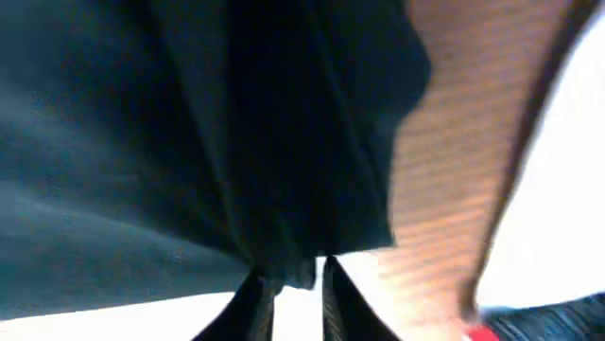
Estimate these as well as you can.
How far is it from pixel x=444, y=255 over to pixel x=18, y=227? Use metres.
about 0.140 metres
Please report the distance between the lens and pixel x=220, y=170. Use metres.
about 0.086 metres
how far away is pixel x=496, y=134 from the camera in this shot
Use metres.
about 0.088 metres
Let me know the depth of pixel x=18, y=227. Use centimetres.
about 9.4 centimetres
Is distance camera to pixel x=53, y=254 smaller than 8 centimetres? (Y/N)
N
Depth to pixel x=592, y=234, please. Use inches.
about 3.4 inches
